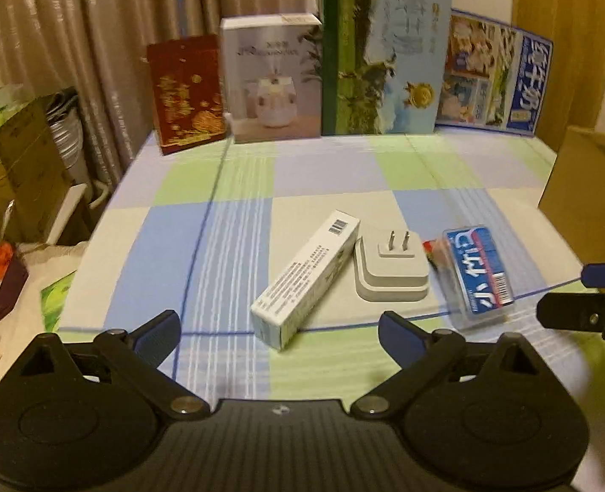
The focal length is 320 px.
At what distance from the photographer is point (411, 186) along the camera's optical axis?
1.234 ft

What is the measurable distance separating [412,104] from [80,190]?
3.803ft

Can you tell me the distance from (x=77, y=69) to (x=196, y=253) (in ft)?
4.23

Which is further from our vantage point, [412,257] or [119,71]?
[119,71]

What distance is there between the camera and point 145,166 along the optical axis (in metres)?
0.41

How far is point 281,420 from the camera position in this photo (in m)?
0.06

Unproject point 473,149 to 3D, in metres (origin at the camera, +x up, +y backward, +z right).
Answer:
(0.156, -0.456, 0.286)

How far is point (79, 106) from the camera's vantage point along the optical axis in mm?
1018

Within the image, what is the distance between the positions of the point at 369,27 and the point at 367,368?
1.336 ft

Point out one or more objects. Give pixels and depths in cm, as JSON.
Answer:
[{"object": "long white carton", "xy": [308, 280], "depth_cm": 22.5}, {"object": "checked tablecloth", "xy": [323, 175], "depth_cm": 38.9}, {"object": "curtain", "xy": [89, 31], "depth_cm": 85.8}]

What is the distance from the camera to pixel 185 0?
873 mm

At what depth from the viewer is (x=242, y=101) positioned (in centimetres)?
40.3

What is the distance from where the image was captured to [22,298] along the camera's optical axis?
0.54m

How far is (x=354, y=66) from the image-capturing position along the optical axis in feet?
1.28

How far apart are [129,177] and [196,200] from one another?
13.1cm

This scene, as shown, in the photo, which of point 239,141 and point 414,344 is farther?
point 239,141

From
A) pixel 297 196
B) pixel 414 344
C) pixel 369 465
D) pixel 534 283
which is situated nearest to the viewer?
pixel 369 465

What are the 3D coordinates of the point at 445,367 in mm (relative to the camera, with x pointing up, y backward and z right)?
(-33, -75, 39)
